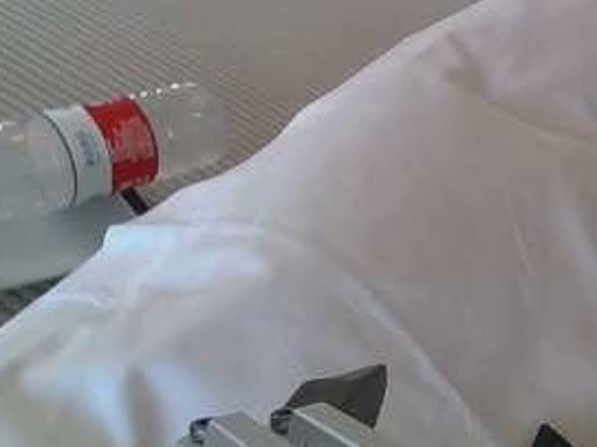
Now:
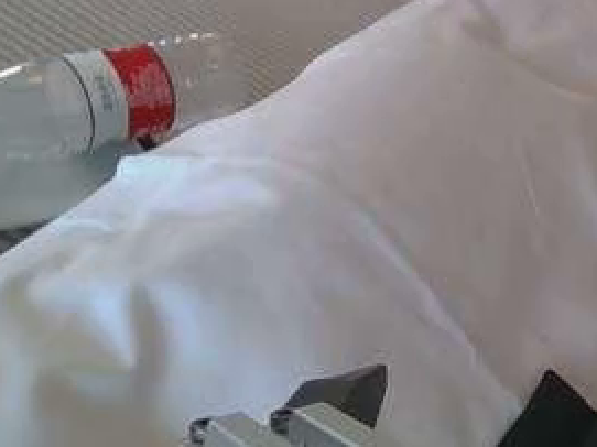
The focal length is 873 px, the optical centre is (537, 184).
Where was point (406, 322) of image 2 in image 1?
[401, 387]
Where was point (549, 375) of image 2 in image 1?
[545, 430]
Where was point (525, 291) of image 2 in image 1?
[517, 345]
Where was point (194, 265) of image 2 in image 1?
[189, 344]
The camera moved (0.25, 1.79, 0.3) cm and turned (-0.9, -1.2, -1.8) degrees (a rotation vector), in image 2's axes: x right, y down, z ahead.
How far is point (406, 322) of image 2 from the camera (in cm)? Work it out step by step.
Match in image 1: (401, 387)
Lens distortion: small
Without the rotation = (401, 387) rotated by (0.9, 1.2, 1.8) degrees = (414, 368)
Disparity in y = 368 - 322 = 46 px
Pixels from centre = 368 - 184 = 184 px
Depth = (focal length · move down - pixels from centre · move ahead) / disparity = (873 · 1.79 - 184 · 0.3) / 46 = (1562.67 - 55.2) / 46 = 1507.47 / 46 = 32.8 cm
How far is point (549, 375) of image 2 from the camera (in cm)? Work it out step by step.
Match in image 1: (545, 430)
Lens distortion: small
Without the rotation = (545, 430) rotated by (0.9, 1.2, 1.8) degrees = (556, 416)
Disparity in y = 416 - 375 = 41 px
Pixels from centre = 416 - 184 = 232 px
Depth = (focal length · move down - pixels from centre · move ahead) / disparity = (873 · 1.79 - 232 · 0.3) / 41 = (1562.67 - 69.6) / 41 = 1493.07 / 41 = 36.4 cm
